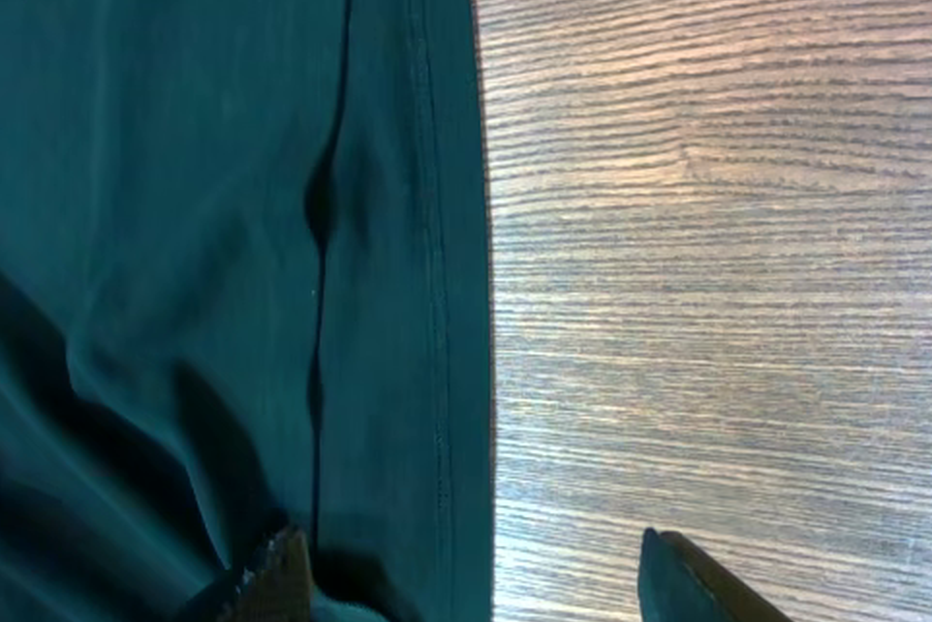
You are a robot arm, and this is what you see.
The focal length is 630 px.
Query: In which direction and by how much should the end effector translate sideways to align with the garment at (183, 374)?
Result: Left by 11.2 cm
Query: camera to the garment at (183, 374) distance pls
Result: 22.7 cm
